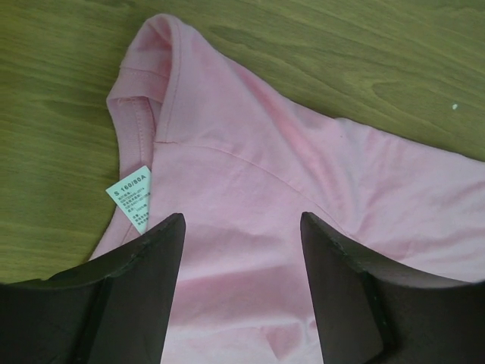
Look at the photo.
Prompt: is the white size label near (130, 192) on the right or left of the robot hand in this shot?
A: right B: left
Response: B

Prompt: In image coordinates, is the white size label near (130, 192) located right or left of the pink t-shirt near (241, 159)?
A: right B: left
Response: B

